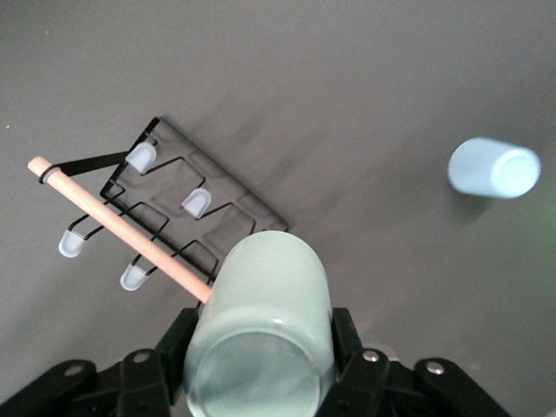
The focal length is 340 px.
(1) I need the actual distance from the spot at column 239, row 170 to the cup seen at column 261, row 314, not the on-screen one.
[a] 0.34 metres
[b] 0.71 metres
Solution: [a] 0.34 metres
(2) nearer the camera? the spot at column 183, row 70 or the cup seen at column 261, row 314
[a] the spot at column 183, row 70
[b] the cup seen at column 261, row 314
Solution: [b] the cup seen at column 261, row 314
(3) In this image, which is closer: the spot at column 451, row 55 or the spot at column 243, row 315?
[a] the spot at column 243, row 315
[b] the spot at column 451, row 55
Solution: [a] the spot at column 243, row 315
(4) Distance of the spot at column 228, row 318 from camera < 0.086 metres?
[a] No
[b] Yes
Solution: [a] No
(5) In this image, which is closer: the spot at column 256, row 347 or the spot at column 239, row 170?
[a] the spot at column 256, row 347
[b] the spot at column 239, row 170
Solution: [a] the spot at column 256, row 347
(6) What's the range from the camera to the spot at column 146, row 308?
[a] 0.49 metres
[b] 0.24 metres
Solution: [a] 0.49 metres
